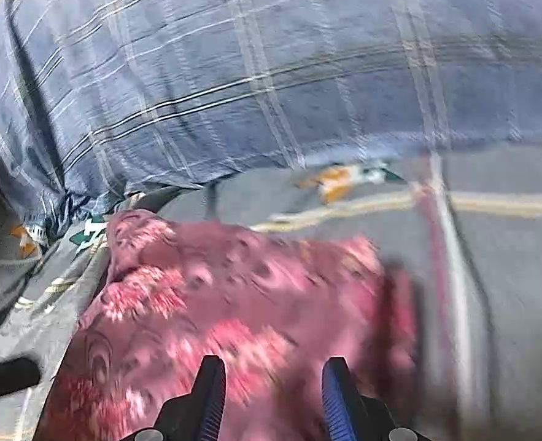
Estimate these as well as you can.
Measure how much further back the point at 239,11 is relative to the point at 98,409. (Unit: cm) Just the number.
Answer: 14.9
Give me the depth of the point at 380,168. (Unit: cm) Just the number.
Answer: 32.9
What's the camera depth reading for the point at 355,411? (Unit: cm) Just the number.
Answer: 8.4
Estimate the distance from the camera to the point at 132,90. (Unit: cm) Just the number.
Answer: 40.1
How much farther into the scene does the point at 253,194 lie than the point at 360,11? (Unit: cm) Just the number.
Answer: 9.3
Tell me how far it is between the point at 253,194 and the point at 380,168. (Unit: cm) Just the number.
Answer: 12.4
